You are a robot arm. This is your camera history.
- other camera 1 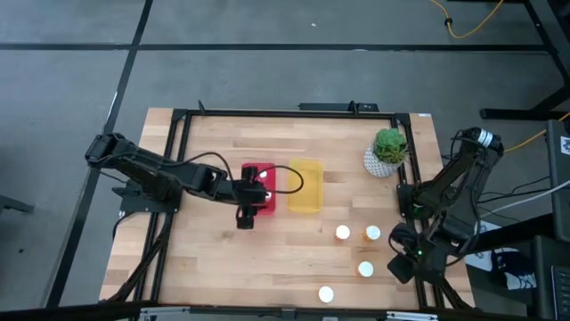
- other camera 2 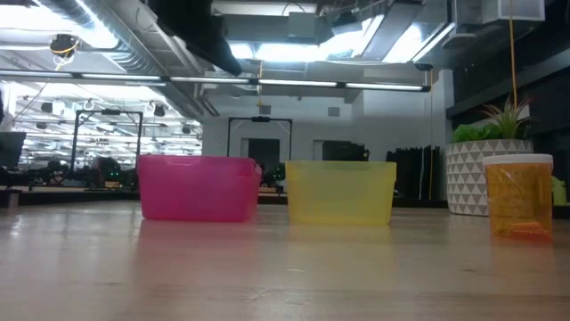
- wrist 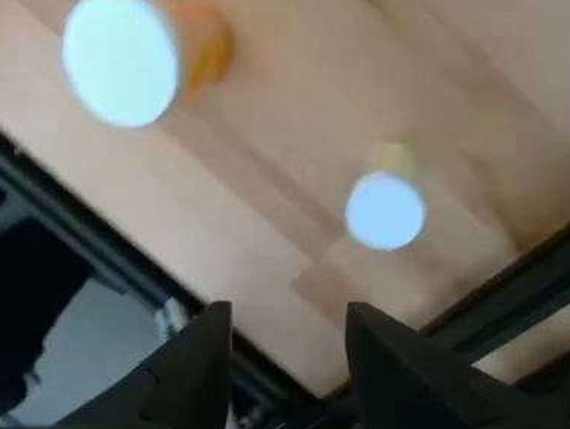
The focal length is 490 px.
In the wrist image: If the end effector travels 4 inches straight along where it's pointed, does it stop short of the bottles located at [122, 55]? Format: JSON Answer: {"result": false}
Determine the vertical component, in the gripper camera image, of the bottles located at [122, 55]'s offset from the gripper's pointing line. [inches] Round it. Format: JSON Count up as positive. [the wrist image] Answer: {"up_in": 2}
